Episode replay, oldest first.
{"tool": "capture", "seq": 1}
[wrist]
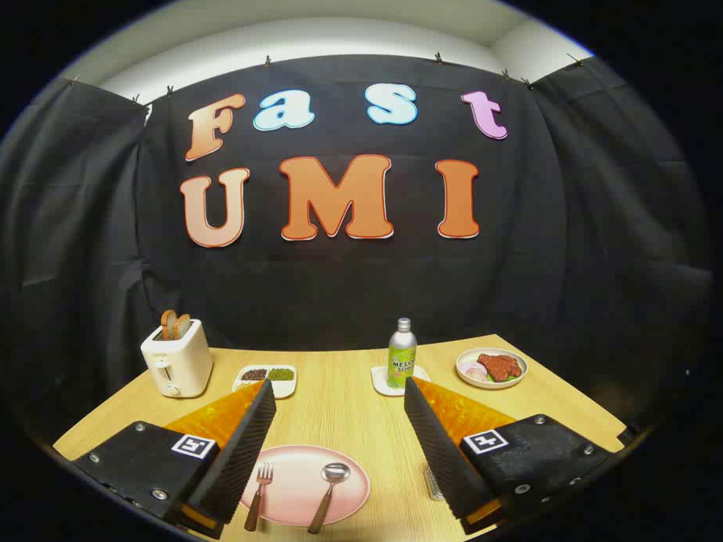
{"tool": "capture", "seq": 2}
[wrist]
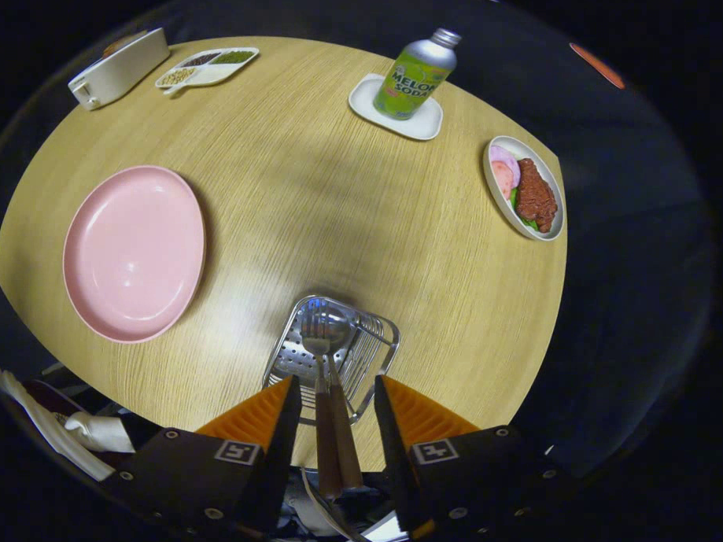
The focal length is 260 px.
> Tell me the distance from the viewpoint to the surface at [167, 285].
I'd estimate 8.0 inches.
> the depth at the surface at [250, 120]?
Close to 9.7 inches.
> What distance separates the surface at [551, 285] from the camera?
That's 13.5 inches.
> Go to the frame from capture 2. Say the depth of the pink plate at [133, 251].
7.7 inches.
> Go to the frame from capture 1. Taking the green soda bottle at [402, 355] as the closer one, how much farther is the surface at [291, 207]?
Roughly 10.5 inches farther from the camera.
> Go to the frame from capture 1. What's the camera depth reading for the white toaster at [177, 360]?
It's about 16.1 inches away.
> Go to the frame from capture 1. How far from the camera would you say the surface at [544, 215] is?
31.6 inches from the camera.
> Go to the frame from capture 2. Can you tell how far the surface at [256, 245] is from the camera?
That's 9.4 inches.
